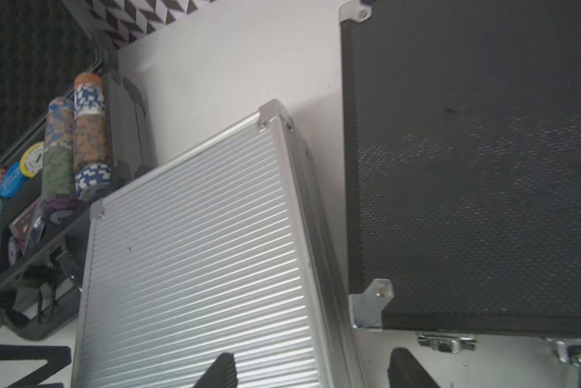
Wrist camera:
Query: Is the silver case at 211,272 sitting left or right of the fingertips?
1: left
2: right
Result: 1
Query: What distance is the silver case at 211,272 from the camera at?
1: 0.17 m
2: 0.11 m
Result: 1
